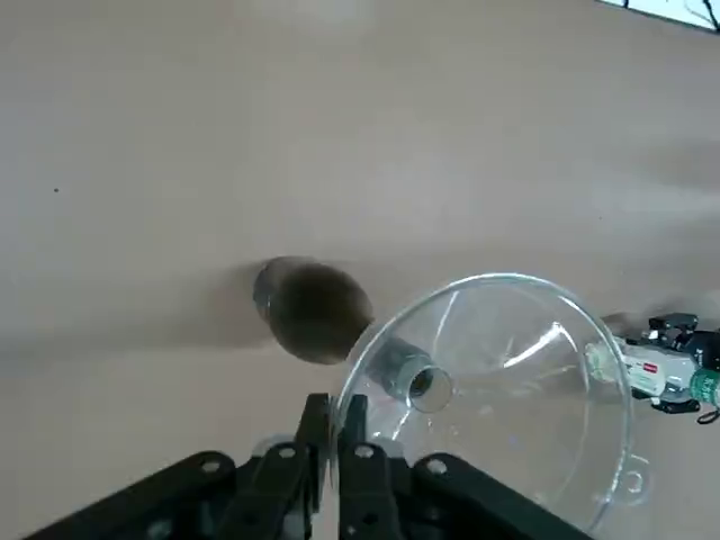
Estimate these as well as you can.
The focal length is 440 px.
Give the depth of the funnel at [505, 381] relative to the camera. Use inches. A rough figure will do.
Approx. 7 in

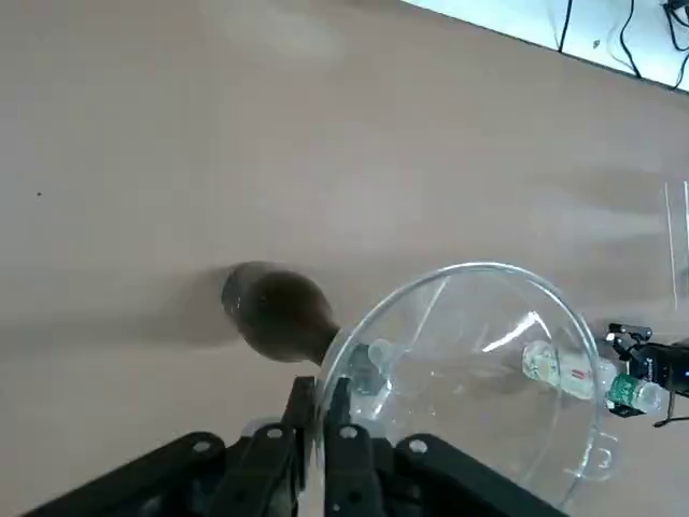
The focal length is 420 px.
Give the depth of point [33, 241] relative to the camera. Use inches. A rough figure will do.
Approx. 16 in

